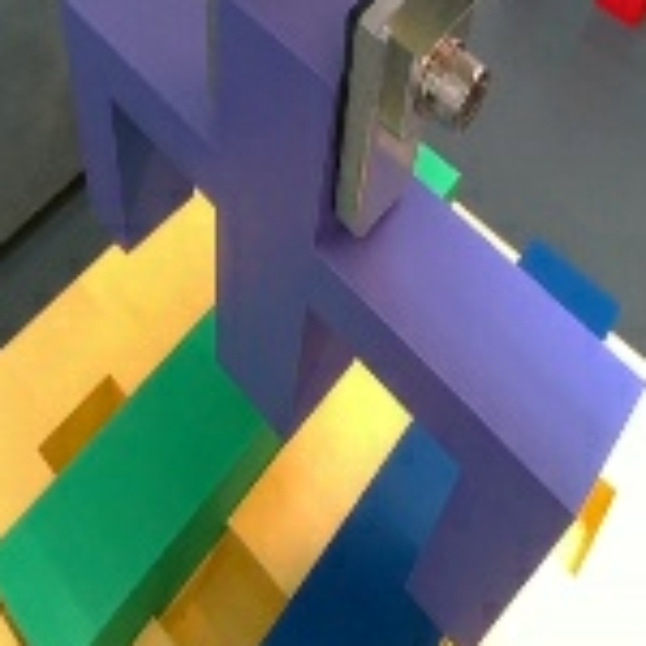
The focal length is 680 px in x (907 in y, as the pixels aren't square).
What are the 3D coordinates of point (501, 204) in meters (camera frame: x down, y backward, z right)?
(-0.050, -0.383, 0.099)

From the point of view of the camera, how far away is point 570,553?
26.3cm

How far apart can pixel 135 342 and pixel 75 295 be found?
0.031m

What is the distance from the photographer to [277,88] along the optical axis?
0.132m

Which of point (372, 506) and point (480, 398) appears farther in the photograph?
point (372, 506)

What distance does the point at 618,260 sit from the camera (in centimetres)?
37.3

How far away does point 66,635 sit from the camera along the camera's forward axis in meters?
0.184

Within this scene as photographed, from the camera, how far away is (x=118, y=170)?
203mm

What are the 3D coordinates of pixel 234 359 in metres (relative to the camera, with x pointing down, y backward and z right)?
(0.008, -0.201, -0.027)

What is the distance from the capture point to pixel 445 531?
163 mm

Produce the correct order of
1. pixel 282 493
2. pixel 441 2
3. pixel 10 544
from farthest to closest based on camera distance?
pixel 282 493
pixel 10 544
pixel 441 2

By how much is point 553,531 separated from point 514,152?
294 millimetres

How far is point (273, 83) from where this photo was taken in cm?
13.2

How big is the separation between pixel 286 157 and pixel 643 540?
7.03 inches

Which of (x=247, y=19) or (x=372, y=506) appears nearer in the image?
(x=247, y=19)

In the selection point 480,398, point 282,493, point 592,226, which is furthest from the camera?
point 592,226

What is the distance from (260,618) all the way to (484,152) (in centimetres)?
24.8

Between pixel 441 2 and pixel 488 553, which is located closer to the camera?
pixel 441 2

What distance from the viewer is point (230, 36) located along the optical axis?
0.135 metres

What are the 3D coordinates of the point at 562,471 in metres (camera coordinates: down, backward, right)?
(0.021, -0.133, 0.045)

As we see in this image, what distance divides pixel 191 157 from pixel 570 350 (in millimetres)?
94

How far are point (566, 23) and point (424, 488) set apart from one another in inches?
13.38

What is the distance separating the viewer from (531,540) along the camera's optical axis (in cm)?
14.1
